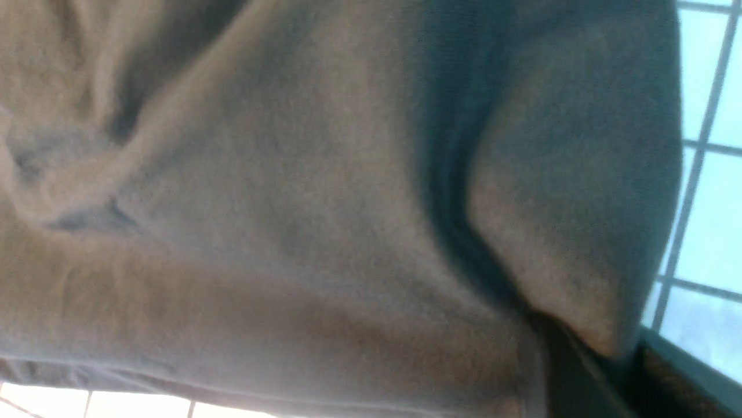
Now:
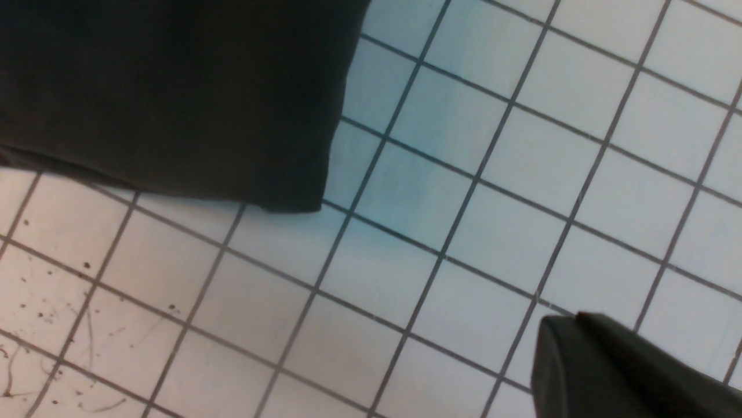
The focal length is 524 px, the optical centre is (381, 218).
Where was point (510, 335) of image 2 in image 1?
out of view
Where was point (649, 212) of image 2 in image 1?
out of view
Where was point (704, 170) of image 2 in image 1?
out of view
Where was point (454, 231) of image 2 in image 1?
out of view
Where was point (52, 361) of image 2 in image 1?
out of view
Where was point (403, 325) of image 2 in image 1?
out of view
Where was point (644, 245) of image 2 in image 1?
out of view
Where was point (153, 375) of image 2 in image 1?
out of view
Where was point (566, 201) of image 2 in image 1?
out of view
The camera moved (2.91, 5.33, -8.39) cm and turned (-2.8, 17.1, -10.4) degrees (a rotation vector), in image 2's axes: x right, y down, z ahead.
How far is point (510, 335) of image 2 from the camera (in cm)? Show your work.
Match in image 1: out of view, so can't triangulate
Estimated depth: about 24.3 cm
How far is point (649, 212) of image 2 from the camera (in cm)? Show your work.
Match in image 1: out of view, so can't triangulate
Estimated depth: about 24.3 cm
